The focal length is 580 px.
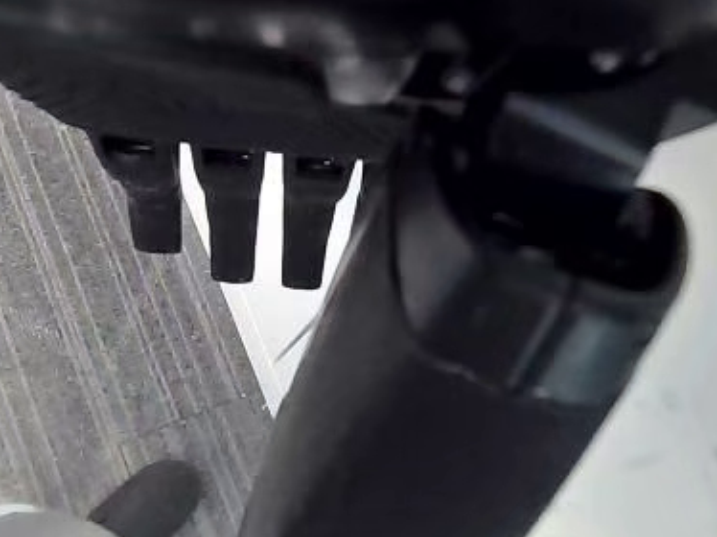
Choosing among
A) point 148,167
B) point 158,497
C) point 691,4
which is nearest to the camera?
point 691,4

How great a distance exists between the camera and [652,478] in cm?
13.7

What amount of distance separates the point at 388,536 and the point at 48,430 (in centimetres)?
64.1

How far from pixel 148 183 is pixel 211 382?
566 mm

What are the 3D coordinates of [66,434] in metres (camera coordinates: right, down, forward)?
(-0.308, 0.174, 0.596)

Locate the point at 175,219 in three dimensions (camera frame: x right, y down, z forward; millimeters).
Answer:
(-44, -12, 139)

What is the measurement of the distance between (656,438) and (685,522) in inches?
0.82

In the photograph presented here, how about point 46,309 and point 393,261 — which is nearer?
point 393,261

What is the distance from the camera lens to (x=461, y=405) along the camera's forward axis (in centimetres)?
5.1

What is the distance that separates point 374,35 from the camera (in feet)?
0.16

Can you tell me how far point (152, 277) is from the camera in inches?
26.32

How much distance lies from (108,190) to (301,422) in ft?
2.29

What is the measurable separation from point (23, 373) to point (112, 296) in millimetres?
120

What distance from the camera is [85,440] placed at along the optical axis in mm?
599

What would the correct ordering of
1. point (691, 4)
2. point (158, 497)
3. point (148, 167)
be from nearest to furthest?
point (691, 4)
point (148, 167)
point (158, 497)

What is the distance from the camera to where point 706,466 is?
4.77 inches

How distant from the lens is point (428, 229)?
4.9cm

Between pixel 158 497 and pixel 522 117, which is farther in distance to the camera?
pixel 158 497

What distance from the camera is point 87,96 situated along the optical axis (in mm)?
63

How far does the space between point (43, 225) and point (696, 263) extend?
689mm

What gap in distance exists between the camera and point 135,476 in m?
0.59

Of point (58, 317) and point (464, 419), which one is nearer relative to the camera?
point (464, 419)

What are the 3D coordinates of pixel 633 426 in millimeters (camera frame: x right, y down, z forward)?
(64, 37, 137)
